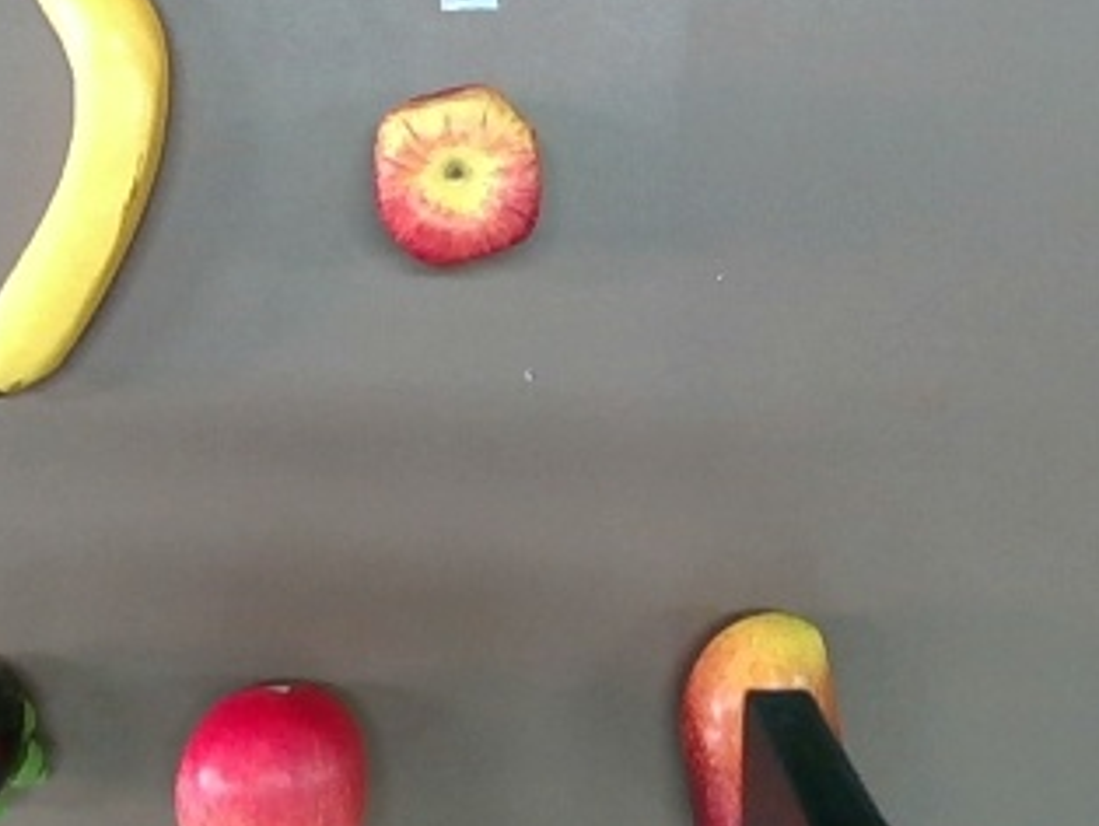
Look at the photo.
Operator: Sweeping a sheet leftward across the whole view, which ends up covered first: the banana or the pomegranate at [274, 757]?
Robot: the pomegranate
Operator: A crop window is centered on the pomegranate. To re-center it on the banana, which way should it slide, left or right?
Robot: left
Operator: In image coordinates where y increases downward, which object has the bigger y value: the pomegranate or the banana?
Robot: the pomegranate
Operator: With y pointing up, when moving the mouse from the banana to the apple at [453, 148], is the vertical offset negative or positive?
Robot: negative
